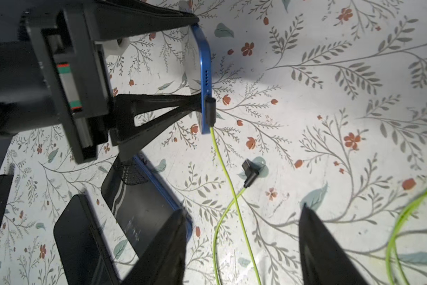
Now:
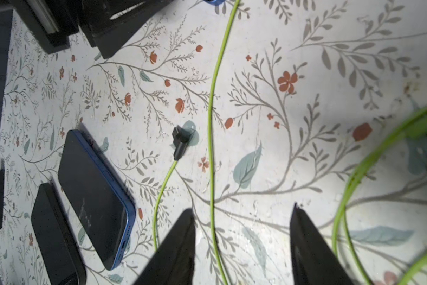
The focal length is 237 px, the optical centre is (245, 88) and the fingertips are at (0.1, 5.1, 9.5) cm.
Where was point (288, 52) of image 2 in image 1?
[353, 120]
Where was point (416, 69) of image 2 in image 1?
out of view
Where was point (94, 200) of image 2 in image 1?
[146, 215]
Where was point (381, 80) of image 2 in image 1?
[423, 151]
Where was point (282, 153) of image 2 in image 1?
[345, 192]
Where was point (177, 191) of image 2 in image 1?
[242, 214]
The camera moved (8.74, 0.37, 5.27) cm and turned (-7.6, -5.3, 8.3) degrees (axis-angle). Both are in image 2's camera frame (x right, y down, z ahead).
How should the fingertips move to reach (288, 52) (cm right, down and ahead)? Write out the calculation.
Same point in image 1: (353, 120)
Lens distortion: small
Corrected for the turn = (353, 120) rotated by (7.6, 5.3, -8.3) degrees = (381, 71)
Disparity in x = 381 - 288 = 93 px
Pixels from centre = 381 - 245 = 136 px
Depth = (focal length · move right - pixels from centre · move ahead) / disparity = (237 · 8.74 - 136 · 5.27) / 93 = (2071.38 - 716.72) / 93 = 1354.66 / 93 = 14.6 cm
Right of the camera = (x - centre x) · depth / focal length = (288 - 245) · 14.6 / 237 = 2.6 cm
Down from the camera = (y - centre y) · depth / focal length = (52 - 88) · 14.6 / 237 = -2.2 cm
From the fingertips = (right, down, depth) - fingertips = (2.6, -2.2, 14.6) - (0.1, 5.1, 9.5) = (2.5, -7.3, 5.1) cm
Would the fingertips close on that exact spot? no
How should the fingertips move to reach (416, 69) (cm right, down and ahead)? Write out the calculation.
Same point in image 1: out of view, so can't triangulate
Depth by eye ≈ 10.9 cm
Right of the camera = (x - centre x) · depth / focal length = (416 - 245) · 10.9 / 237 = 7.9 cm
Down from the camera = (y - centre y) · depth / focal length = (69 - 88) · 10.9 / 237 = -0.9 cm
From the fingertips = (right, down, depth) - fingertips = (7.9, -0.9, 10.9) - (0.1, 5.1, 9.5) = (7.8, -6.0, 1.4) cm
Would the fingertips close on that exact spot? no
